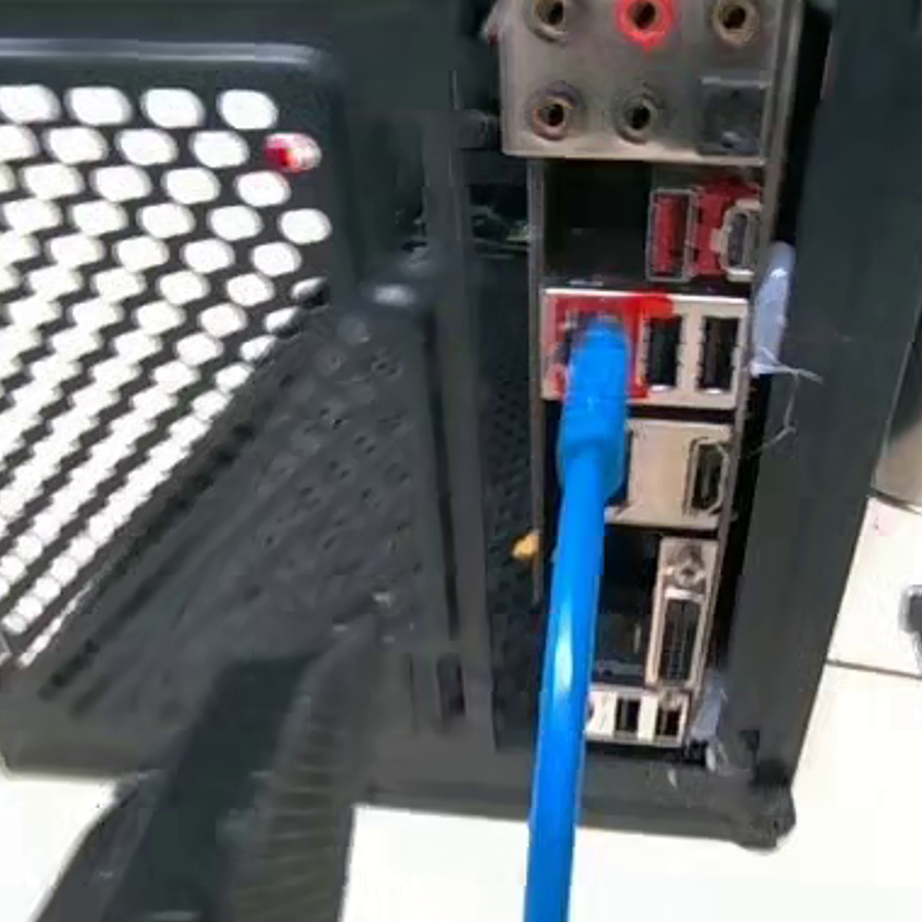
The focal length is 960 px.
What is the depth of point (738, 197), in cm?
14.0
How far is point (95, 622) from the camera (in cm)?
20.5
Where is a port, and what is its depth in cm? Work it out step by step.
Position in the image: (719, 331)
Endpoints: (714, 392), (721, 317)
Span in the image = √((721 - 714)² + (392 - 317)²) = 75 px
True span ≈ 1.3 cm
Distance = focal length · true span / span in the image = 960 · 1.3 / 75 = 16.6 cm
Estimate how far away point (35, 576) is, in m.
0.198
